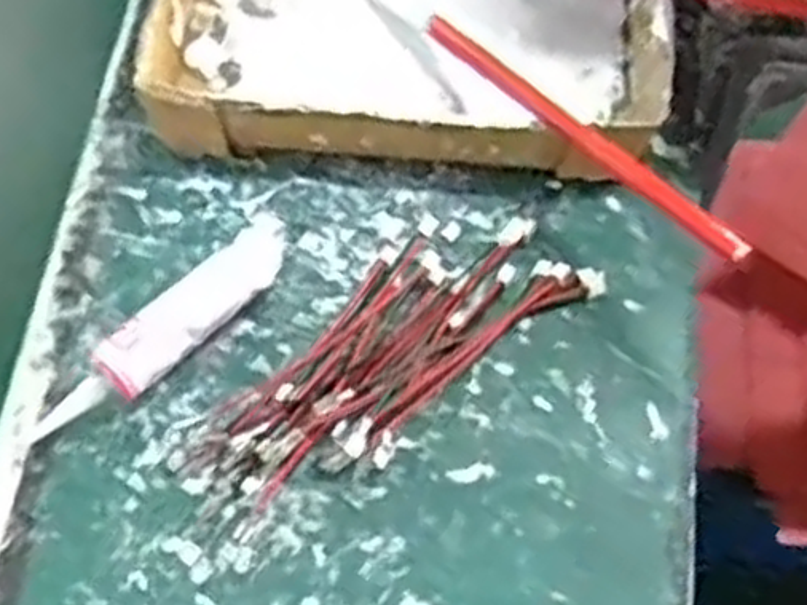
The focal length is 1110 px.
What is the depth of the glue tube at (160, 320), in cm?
46.5
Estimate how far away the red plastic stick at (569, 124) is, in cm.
46.2
